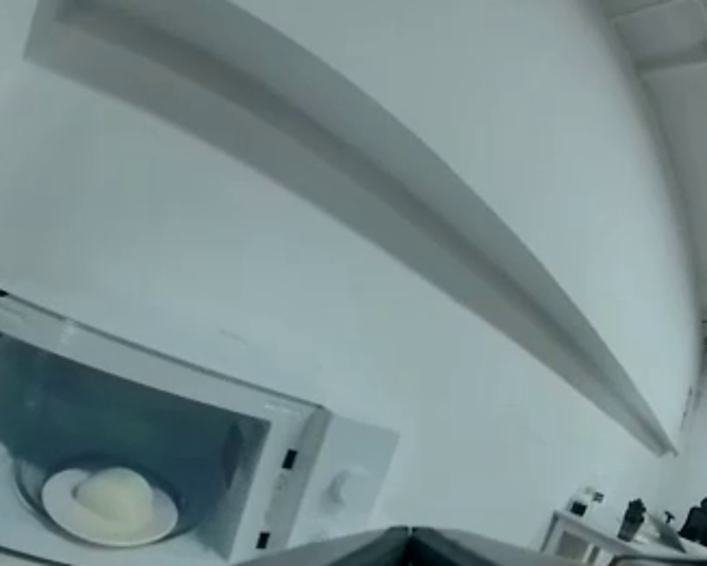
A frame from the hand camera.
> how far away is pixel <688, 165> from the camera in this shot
1.541 m
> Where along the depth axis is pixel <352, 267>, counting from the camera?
0.683 m
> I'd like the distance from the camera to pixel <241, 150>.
0.600 m
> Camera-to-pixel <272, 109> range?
0.625 m
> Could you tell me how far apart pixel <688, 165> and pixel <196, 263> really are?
2.761 m
